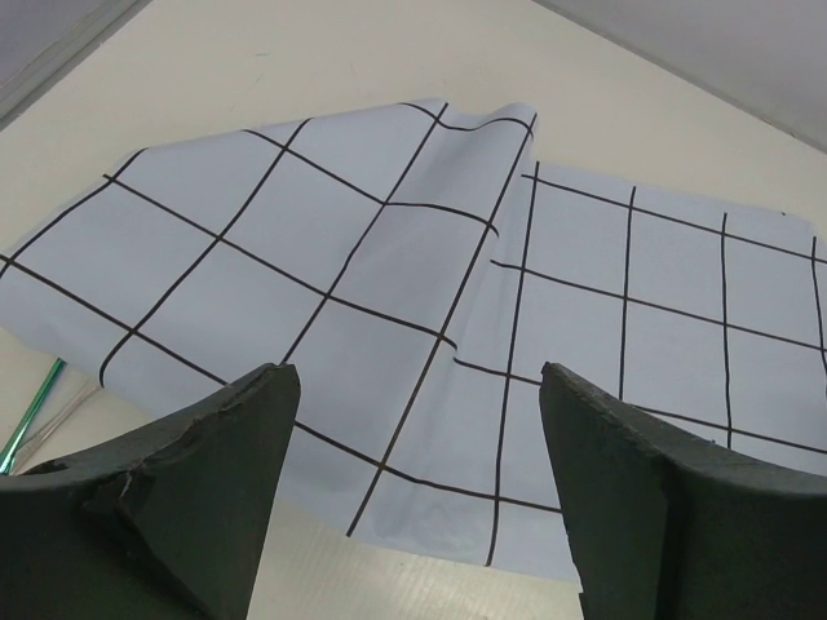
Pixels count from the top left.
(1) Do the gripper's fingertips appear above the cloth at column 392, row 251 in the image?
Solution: no
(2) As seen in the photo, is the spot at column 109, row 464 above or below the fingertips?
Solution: below
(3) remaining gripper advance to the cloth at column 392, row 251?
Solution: 7.2 inches
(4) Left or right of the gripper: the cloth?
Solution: left
